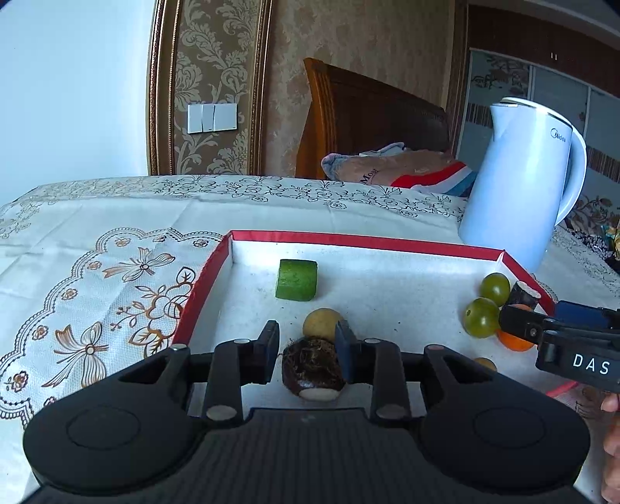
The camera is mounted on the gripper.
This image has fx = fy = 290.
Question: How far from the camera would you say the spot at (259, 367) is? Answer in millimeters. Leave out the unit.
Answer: 103

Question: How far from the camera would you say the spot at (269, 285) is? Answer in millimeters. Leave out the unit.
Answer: 251

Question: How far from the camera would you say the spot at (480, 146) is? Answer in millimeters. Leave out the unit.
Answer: 2872

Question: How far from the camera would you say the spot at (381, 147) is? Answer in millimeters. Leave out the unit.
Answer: 1391

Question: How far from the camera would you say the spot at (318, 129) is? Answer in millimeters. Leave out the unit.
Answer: 1064

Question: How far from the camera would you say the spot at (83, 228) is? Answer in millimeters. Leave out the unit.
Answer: 308

